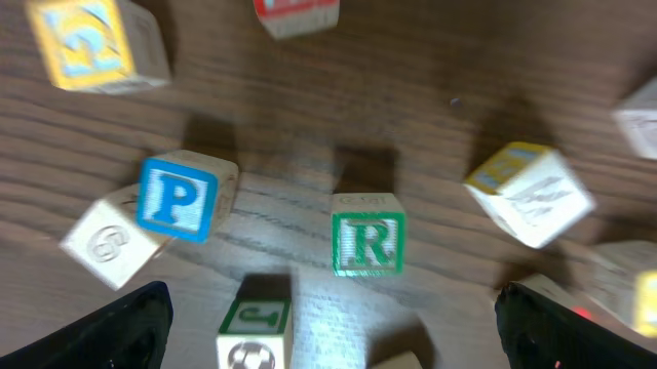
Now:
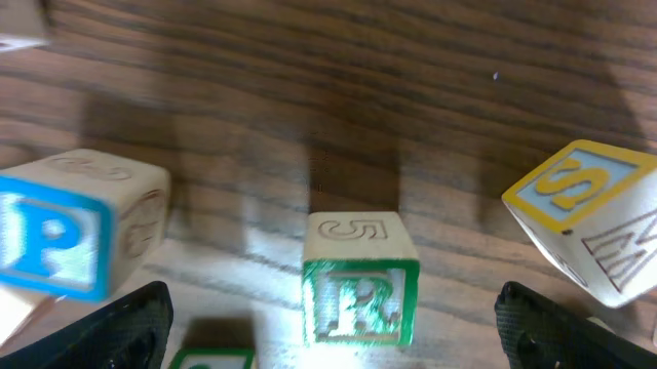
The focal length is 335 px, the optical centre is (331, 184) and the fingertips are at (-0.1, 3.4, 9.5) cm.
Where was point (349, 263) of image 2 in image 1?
[361, 215]
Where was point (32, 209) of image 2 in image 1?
[169, 180]
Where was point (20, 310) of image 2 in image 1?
[149, 248]
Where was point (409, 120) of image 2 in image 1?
[399, 130]
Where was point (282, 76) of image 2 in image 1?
[317, 102]
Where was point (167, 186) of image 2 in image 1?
[237, 174]
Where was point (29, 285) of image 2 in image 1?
[159, 230]
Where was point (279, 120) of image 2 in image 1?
[314, 130]
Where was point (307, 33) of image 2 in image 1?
[333, 75]
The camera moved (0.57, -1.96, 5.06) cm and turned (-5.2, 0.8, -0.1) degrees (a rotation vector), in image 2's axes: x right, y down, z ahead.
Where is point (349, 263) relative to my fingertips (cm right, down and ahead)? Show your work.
Match in image 1: (361, 215)
Lens distortion: small
With the camera's turn undone = (361, 215) rotated by (5.2, -0.8, 0.1) degrees = (356, 185)
Disparity in y = 185 − 263 = -78 px
Pixels from centre = 185 − 184 = 1 px
Depth = (focal length × move down − pixels from centre × move ahead) / disparity = (335 × (-1.96) − 1 × 5.06) / (-78) = (-656.6 − 5.06) / (-78) = -661.66 / (-78) = 8.5 cm
Right of the camera = (x − centre x) × depth / focal length = (349 − 331) × 8.5 / 335 = 0.5 cm
Down from the camera = (y − centre y) × depth / focal length = (263 − 184) × 8.5 / 335 = 2.0 cm
Offset = (right, down, depth) − fingertips = (0.5, 2.0, 8.5) − (-0.1, 3.4, 9.5) = (0.6, -1.4, -1.0) cm
If I closed now, would that point be between the fingertips? maybe
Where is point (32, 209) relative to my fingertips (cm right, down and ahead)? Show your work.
Match in image 1: (169, 180)
Lens distortion: small
With the camera's turn undone = (169, 180) rotated by (5.2, -0.8, 0.1) degrees = (162, 149)
Disparity in x = 162 − 32 = 130 px
Pixels from centre = 162 − 331 = -169 px
Depth = (focal length × move right − pixels from centre × move ahead) / disparity = (335 × 0.57 − (-169) × 5.06) / 130 = (190.95 − (-855.14)) / 130 = 1046.09 / 130 = 8.0 cm
Right of the camera = (x − centre x) × depth / focal length = (32 − 331) × 8.0 / 335 = -7.1 cm
Down from the camera = (y − centre y) × depth / focal length = (209 − 184) × 8.0 / 335 = 0.6 cm
Offset = (right, down, depth) − fingertips = (-7.1, 0.6, 8.0) − (-0.1, 3.4, 9.5) = (-7.0, -2.8, -1.5) cm
If I closed now, would that point be between the fingertips? no
